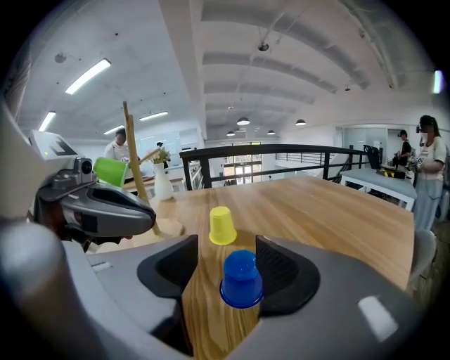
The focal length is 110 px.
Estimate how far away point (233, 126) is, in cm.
655.6
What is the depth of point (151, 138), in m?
4.396
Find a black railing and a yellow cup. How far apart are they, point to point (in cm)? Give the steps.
Black railing: at (202, 155), depth ≈ 77.6 cm
Yellow cup: at (222, 231), depth ≈ 23.4 cm
Gap across the image ≈ 35.5 cm
Depth gap = 77.6 - 23.4 = 54.2 cm
Distance = √(gap across the image² + depth gap²) = √(35.5² + 54.2²) = 64.8 cm
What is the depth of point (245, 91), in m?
3.633
